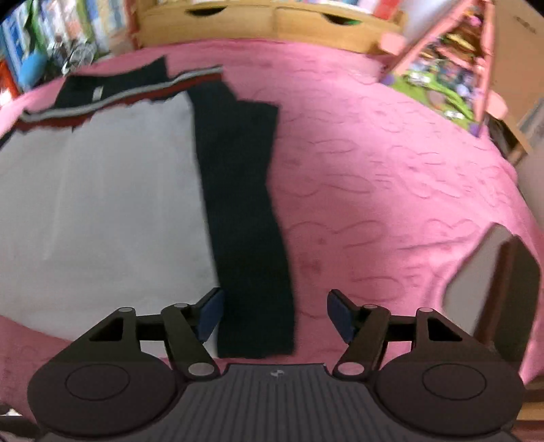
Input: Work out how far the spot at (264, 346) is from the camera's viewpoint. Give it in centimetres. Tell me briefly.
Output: Around 15.0 cm.
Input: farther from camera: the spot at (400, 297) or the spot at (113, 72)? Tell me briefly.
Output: The spot at (113, 72) is further.
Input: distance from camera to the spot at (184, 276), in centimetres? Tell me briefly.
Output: Roughly 15.1 cm from the viewpoint.
